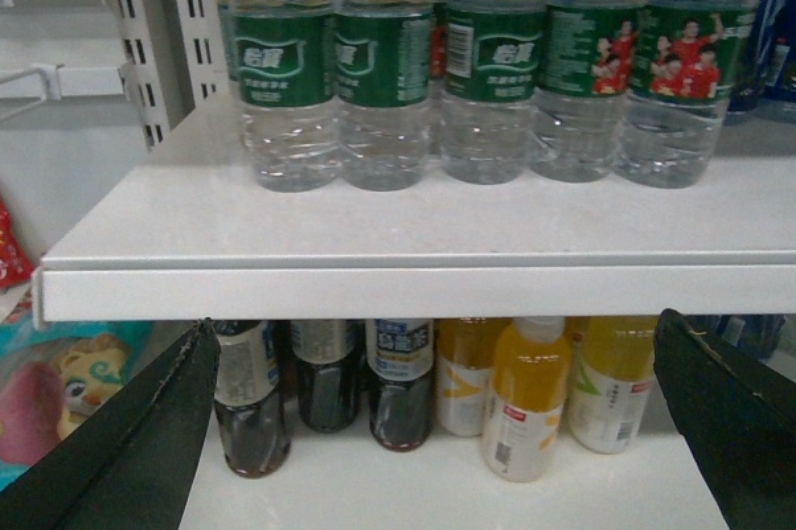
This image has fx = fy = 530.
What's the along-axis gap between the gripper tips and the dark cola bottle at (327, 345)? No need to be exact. Looking down the gripper's axis, the fingertips are behind the dark cola bottle at (327, 345) by 29 centimeters.
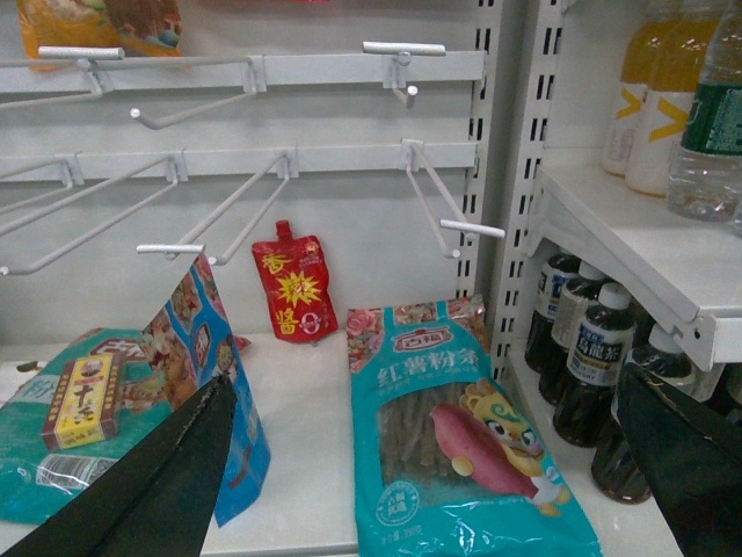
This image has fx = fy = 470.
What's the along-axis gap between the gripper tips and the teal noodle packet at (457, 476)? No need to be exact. Looking down the gripper's axis, the fingertips are behind the teal noodle packet at (457, 476) by 20 centimeters.
